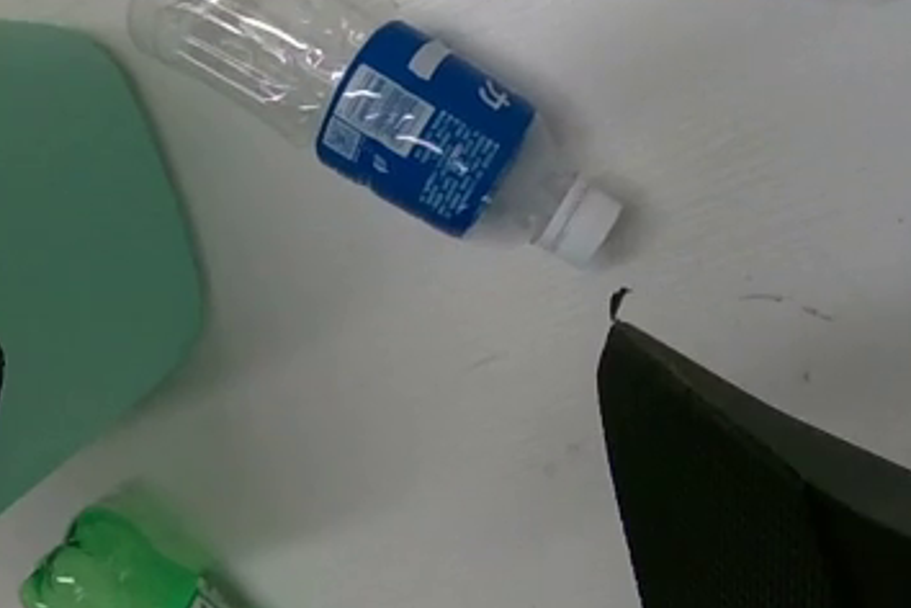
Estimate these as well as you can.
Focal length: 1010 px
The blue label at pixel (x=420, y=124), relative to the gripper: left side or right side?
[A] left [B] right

B

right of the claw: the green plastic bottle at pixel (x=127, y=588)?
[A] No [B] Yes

A

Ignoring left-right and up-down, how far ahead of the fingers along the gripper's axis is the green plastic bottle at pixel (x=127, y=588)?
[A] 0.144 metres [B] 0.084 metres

B

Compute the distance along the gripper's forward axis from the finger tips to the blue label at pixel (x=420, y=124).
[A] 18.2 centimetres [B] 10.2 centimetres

A

